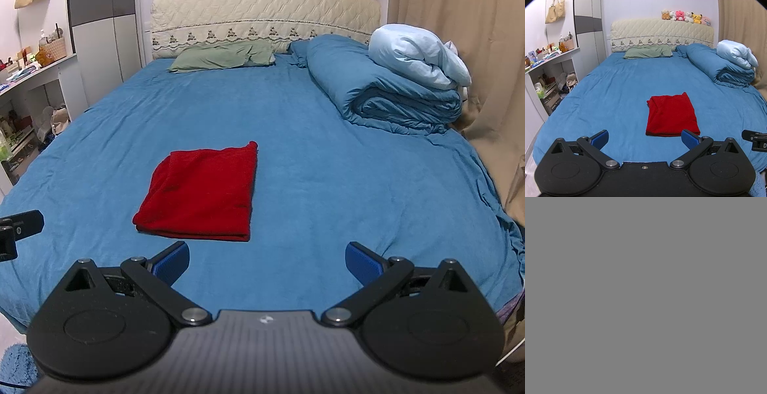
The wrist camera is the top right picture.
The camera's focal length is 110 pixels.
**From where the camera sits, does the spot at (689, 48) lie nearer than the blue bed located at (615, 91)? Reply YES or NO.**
NO

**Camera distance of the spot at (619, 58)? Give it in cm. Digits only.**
139.2

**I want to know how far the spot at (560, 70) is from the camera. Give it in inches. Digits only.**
42.2

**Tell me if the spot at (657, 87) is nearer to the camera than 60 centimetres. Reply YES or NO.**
NO

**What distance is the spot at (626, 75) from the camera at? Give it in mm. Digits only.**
908

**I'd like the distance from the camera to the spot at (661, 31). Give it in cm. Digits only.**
148.9

